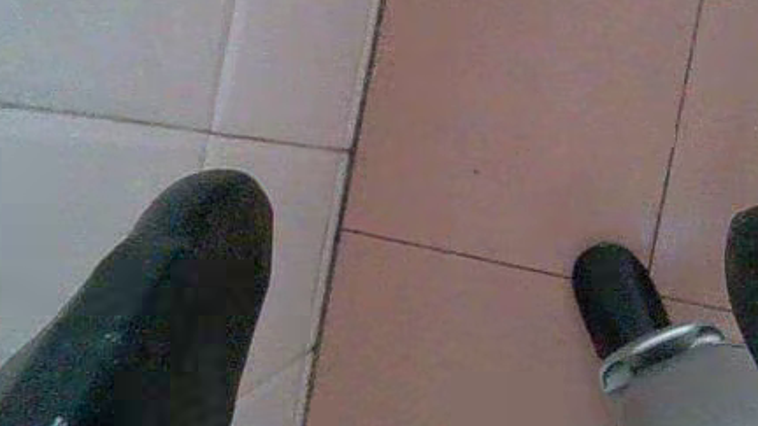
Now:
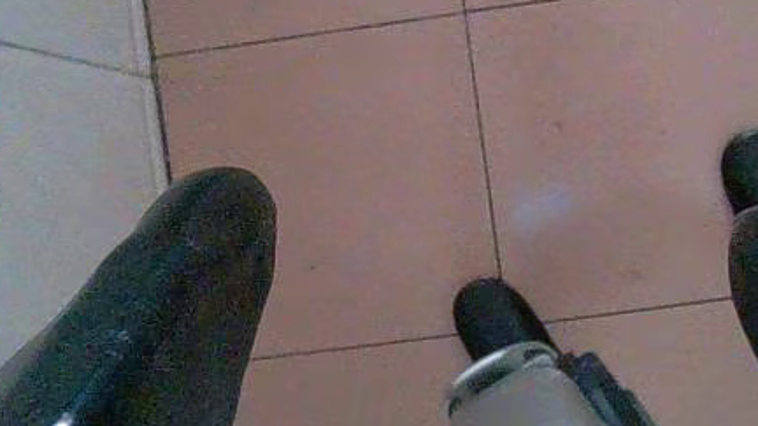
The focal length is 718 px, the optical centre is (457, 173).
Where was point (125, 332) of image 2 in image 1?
on the gripper
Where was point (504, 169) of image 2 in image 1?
[695, 139]
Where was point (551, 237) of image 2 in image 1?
[720, 221]
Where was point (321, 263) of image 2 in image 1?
[487, 174]
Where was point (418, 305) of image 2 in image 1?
[565, 244]
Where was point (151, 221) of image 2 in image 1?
on the gripper
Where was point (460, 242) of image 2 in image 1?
[627, 197]
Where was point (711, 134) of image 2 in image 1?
out of view
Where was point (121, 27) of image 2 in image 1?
out of view
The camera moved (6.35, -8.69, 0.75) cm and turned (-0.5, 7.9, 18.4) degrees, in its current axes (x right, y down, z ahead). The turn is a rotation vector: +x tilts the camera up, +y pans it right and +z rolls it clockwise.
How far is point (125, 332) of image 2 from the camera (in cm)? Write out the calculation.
Same point in image 1: it moves with the camera, so can't triangulate
Estimated depth ≈ 6.3 cm
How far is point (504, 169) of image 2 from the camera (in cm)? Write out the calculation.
Same point in image 1: (695, 139)
Lens distortion: small
Without the rotation = (695, 139) rotated by (0.5, -7.9, -18.4) degrees = (568, 78)
Parallax in y = 78 - 169 = -91 px
Pixels from centre = 78 - 173 = -95 px
Depth = (focal length · move down - pixels from centre · move ahead) / parallax = (718 · (-8.69) - (-95) · 0.75) / (-91) = (-6239.42 - (-71.25)) / (-91) = -6168.17 / (-91) = 67.8 cm
